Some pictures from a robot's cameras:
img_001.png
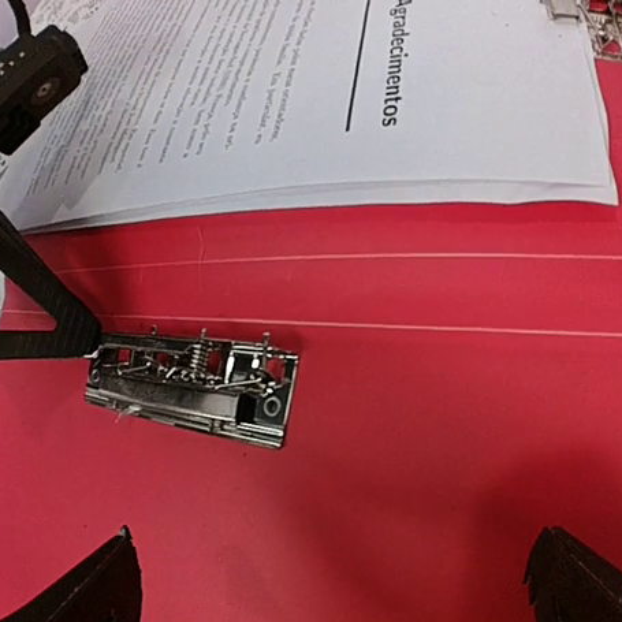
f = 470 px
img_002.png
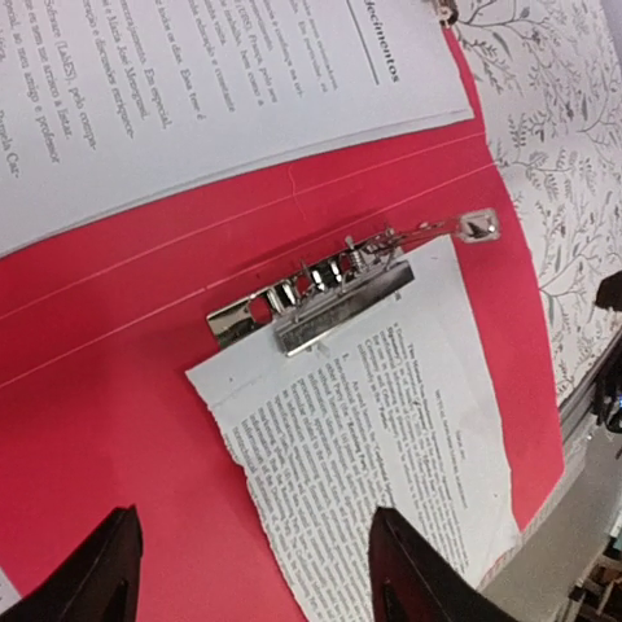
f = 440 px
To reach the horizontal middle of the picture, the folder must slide right.
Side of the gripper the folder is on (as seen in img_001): right
